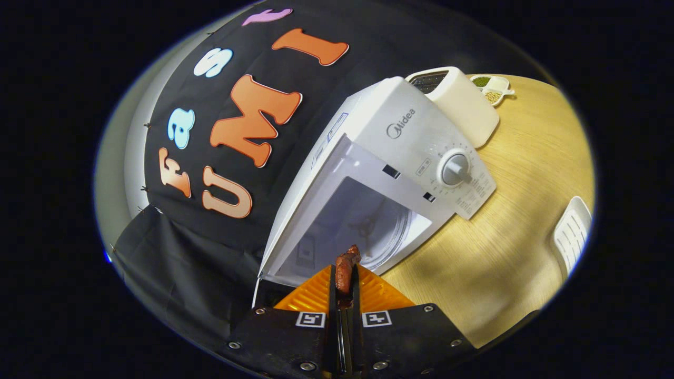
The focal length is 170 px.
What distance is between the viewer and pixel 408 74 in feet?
1.457

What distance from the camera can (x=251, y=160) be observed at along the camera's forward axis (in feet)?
1.991

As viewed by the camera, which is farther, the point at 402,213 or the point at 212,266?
the point at 212,266

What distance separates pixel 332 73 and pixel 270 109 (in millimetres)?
262

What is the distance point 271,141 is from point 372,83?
438mm

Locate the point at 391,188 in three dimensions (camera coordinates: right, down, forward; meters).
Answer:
(0.058, -0.011, 0.199)

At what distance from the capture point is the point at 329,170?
17.1 cm

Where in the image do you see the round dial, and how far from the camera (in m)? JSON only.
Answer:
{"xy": [455, 169], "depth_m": 0.150}

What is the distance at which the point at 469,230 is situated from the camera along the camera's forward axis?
219 mm

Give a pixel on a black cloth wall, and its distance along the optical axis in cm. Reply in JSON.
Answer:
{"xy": [210, 221], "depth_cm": 75.4}

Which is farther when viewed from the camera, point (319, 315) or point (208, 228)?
point (208, 228)

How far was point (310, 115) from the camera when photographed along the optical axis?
536 mm

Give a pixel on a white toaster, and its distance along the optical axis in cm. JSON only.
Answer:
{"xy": [458, 102], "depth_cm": 17.1}

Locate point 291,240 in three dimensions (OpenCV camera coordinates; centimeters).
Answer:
(-6.7, 6.6, 21.4)

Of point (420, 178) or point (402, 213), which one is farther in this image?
point (402, 213)

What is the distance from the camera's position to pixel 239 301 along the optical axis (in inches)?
24.35

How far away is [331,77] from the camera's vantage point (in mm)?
453

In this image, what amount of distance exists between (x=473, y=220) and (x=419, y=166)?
17.4 centimetres

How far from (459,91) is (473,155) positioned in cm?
12.0

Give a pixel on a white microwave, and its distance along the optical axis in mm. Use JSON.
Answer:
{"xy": [390, 173], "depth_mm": 185}

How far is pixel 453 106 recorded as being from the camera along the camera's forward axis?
17.8 centimetres

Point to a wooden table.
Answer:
(505, 253)
